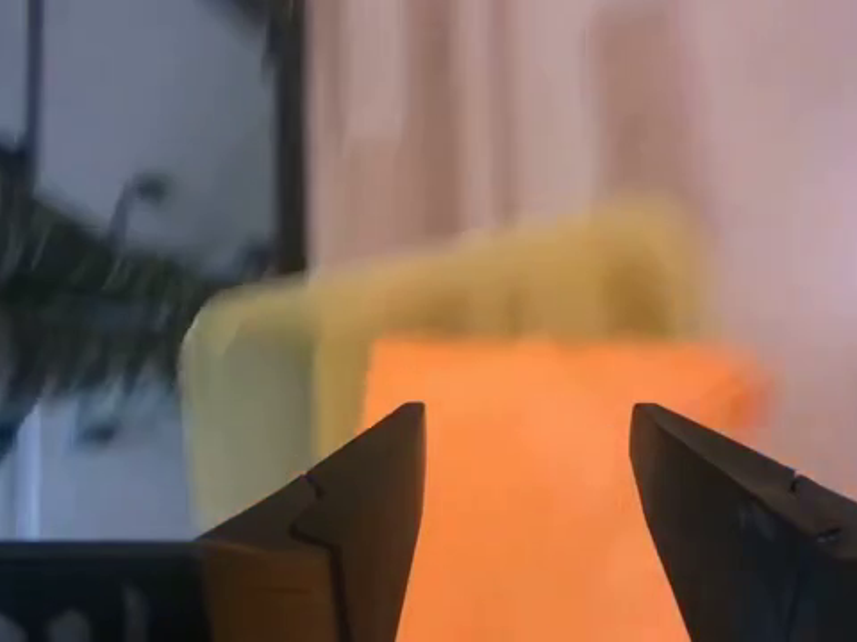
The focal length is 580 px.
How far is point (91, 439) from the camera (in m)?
1.373
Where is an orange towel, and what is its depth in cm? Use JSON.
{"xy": [536, 567], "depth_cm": 20.3}
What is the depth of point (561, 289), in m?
0.237
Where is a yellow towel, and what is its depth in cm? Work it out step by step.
Pixel: (584, 277)
Endpoints: (188, 421), (682, 225)
Size in the image = sqrt((682 - 188)**2 + (421 - 225)**2) = 531 px
Actual size ~ 21.2 cm
Distance = focal length * actual size / size in the image = 580 * 21.2 / 531 = 23.2 cm
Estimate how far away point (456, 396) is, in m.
0.219
